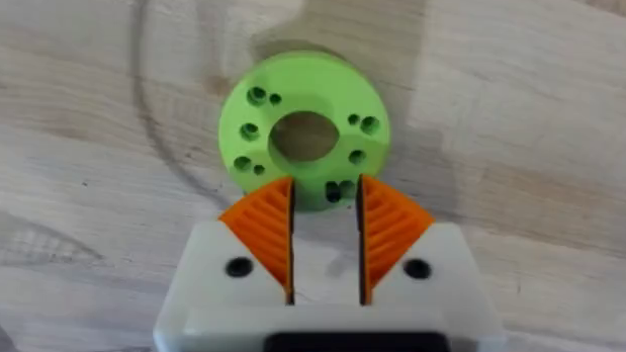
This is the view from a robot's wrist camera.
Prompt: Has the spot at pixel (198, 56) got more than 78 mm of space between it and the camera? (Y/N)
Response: Y

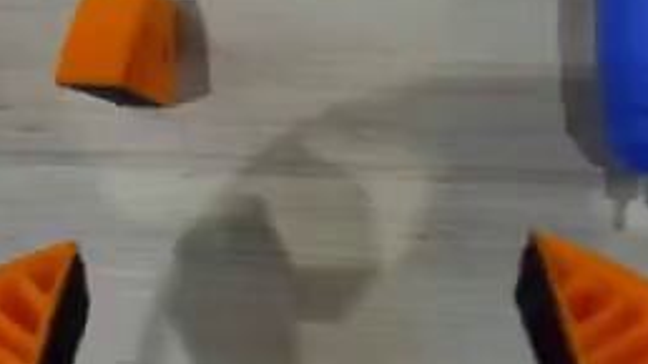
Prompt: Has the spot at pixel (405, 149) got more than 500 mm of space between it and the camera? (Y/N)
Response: N

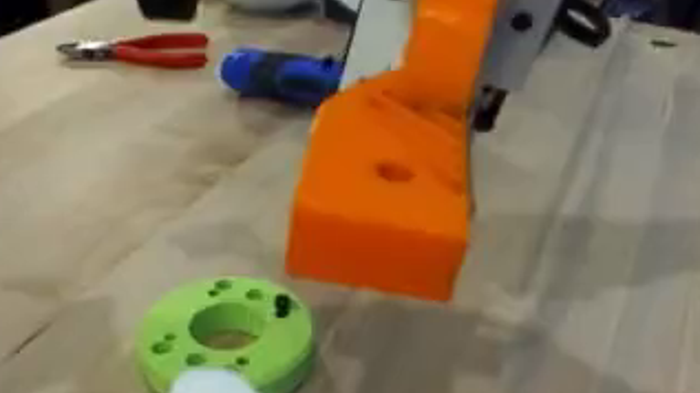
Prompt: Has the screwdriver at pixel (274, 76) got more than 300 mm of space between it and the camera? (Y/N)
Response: Y

